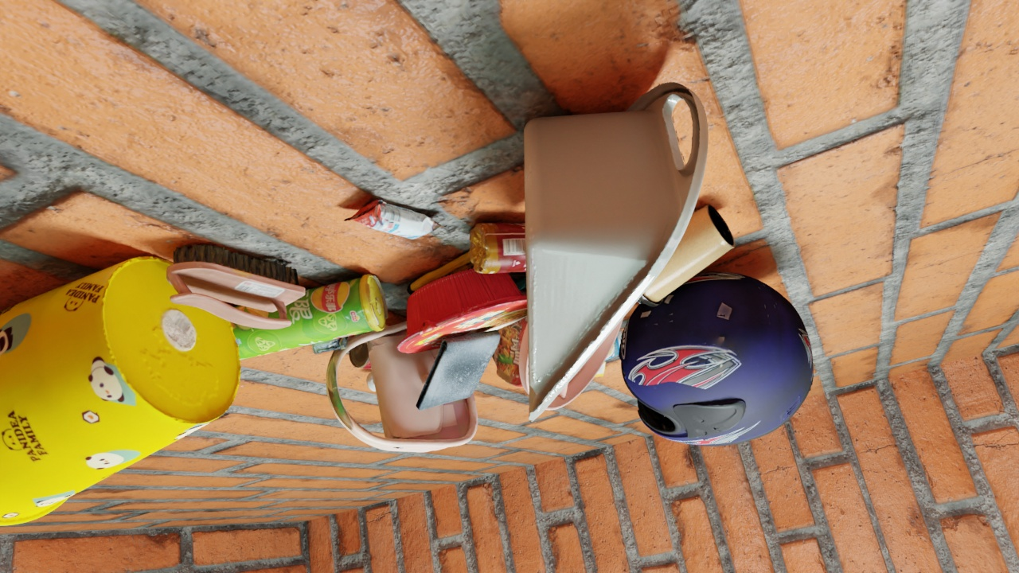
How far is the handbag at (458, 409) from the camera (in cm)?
100.6
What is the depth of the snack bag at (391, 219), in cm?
75.6
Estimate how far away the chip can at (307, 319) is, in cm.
89.9
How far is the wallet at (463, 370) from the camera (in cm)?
98.1
